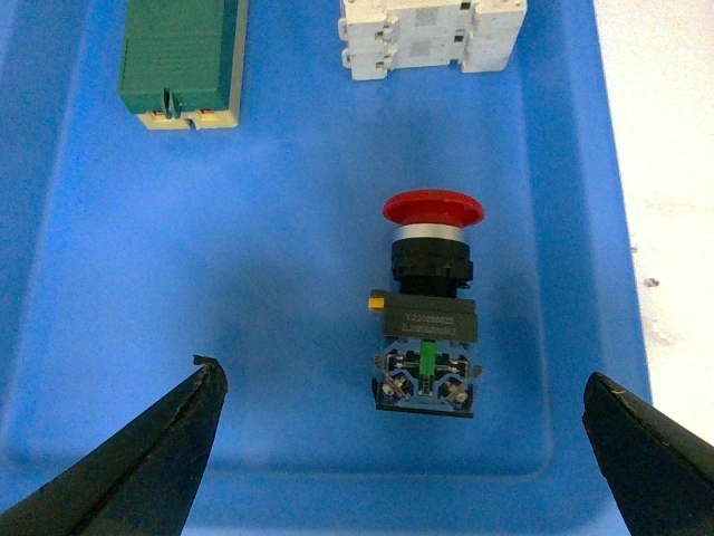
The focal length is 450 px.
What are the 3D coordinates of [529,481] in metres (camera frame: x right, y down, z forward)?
(0.063, 0.075, 0.161)

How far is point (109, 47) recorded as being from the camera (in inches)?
8.75

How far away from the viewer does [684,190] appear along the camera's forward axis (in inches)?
7.65

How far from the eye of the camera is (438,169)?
19.6 cm

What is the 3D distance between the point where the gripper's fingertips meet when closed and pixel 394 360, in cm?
4.6

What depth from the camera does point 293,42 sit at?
0.714 ft

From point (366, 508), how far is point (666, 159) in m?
0.195

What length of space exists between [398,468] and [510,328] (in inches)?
2.73

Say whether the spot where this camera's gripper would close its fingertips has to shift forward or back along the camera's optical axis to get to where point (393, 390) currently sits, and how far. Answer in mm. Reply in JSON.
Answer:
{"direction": "forward", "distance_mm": 43}

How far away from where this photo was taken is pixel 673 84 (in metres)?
0.207

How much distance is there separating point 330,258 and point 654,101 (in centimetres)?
16.8

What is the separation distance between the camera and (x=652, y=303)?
0.601 ft

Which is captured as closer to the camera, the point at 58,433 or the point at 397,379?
the point at 397,379

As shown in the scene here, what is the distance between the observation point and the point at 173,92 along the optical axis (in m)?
0.181

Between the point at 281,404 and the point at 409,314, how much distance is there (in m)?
0.066

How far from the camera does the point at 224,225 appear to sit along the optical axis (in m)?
0.196

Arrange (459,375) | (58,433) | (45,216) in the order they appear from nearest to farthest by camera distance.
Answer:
(459,375), (58,433), (45,216)

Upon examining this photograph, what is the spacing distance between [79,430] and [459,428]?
15.0 centimetres

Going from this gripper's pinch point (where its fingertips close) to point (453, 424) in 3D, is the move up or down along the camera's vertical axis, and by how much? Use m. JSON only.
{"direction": "down", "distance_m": 0.036}

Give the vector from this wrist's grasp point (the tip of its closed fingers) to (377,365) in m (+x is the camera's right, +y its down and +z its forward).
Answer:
(-0.002, 0.009, 0.046)

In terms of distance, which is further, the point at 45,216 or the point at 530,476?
the point at 45,216

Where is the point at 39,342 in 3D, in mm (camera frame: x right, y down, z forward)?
(-134, 28, 186)

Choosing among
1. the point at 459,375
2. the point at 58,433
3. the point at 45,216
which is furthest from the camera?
the point at 45,216

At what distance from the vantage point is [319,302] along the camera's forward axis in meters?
0.185

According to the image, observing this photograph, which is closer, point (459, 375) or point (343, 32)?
point (459, 375)

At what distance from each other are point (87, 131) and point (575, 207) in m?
0.220

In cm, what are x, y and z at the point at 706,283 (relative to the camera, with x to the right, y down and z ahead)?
(14.6, 0.4, 18.4)
